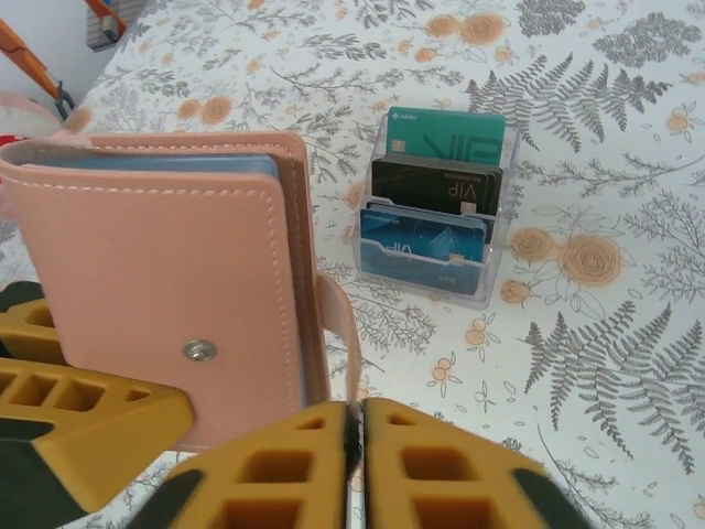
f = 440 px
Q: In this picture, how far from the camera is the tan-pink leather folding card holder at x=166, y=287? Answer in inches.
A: 4.4 inches.
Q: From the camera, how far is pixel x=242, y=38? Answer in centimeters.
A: 52.3 centimeters.
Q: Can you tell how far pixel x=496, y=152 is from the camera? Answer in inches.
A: 11.9 inches.
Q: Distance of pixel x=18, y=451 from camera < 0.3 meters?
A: Yes.
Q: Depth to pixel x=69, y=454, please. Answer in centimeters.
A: 11.6 centimeters.
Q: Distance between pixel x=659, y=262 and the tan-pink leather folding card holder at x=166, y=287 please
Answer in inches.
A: 12.5 inches.
